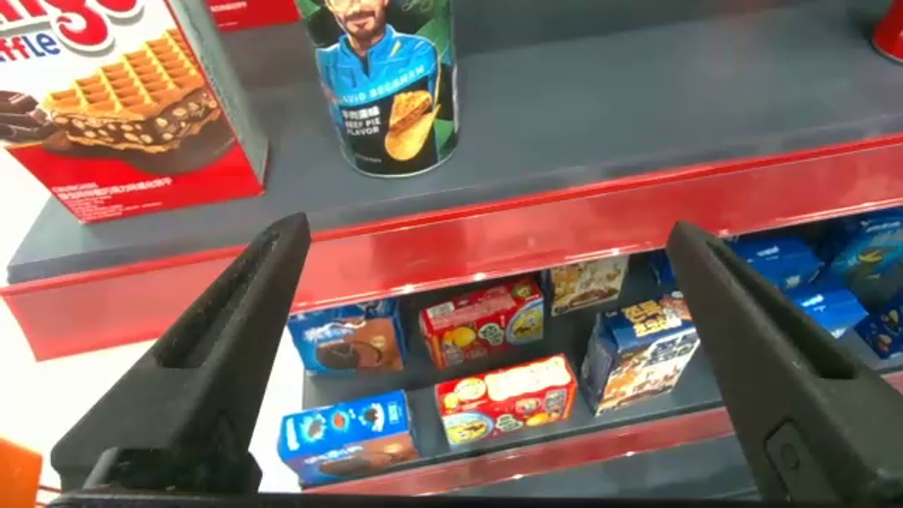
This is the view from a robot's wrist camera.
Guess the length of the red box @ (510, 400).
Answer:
It comes to about 141 mm.
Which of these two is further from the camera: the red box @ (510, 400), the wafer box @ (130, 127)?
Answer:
Farther: the red box
